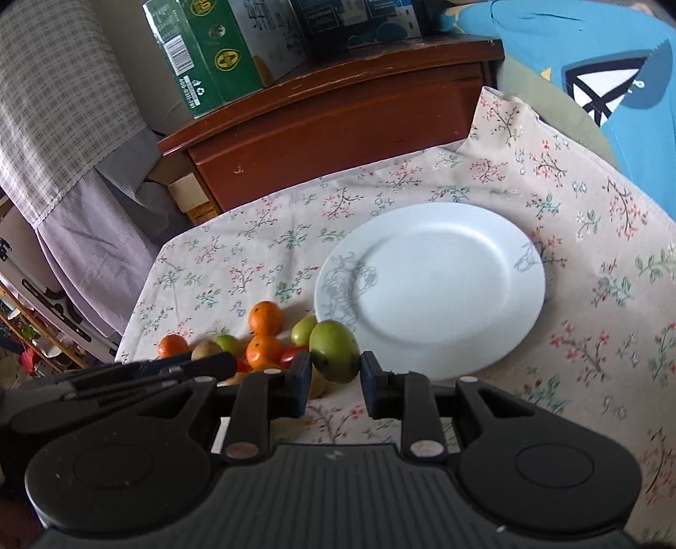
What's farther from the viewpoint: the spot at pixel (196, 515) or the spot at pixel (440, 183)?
the spot at pixel (440, 183)
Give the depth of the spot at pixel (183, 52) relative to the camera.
284 mm
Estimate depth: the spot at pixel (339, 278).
298 mm
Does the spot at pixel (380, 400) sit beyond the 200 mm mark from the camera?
no
